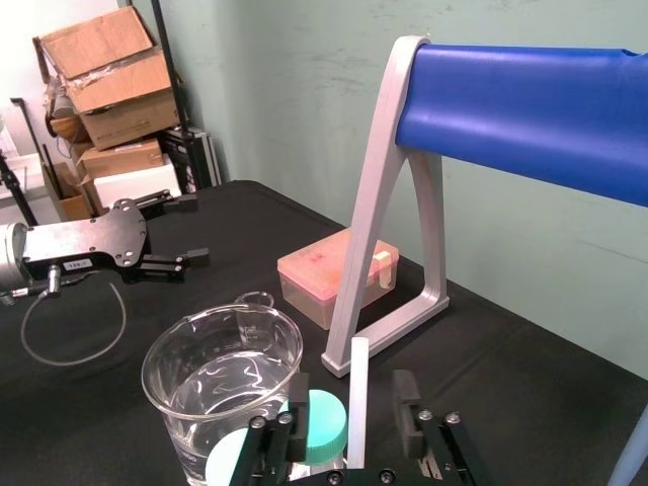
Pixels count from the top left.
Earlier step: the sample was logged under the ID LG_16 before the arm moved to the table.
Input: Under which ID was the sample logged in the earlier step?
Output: The sample was logged under the ID LG_16.
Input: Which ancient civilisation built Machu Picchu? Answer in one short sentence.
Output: Machu Picchu was built by the Inca.
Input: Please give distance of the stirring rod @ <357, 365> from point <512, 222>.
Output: 623mm
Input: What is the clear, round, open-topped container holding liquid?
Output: A glass beaker
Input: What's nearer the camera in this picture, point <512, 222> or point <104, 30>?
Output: Point <512, 222>
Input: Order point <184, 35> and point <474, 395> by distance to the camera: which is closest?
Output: Point <474, 395>
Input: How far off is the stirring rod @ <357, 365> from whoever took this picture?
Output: 166mm
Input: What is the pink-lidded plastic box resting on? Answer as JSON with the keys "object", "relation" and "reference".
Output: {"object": "pink-lidded plastic box", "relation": "on", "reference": "black table"}
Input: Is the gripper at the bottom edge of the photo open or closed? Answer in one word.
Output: Open
